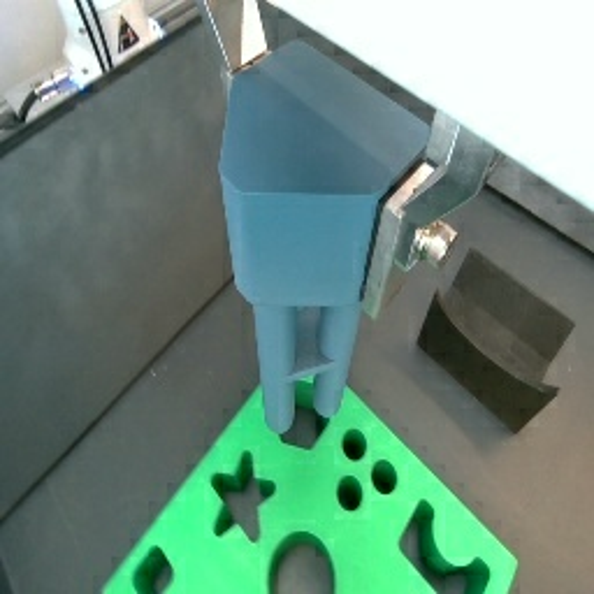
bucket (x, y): No bucket visible
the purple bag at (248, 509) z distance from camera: Not in this picture
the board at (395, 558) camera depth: 28.1 cm
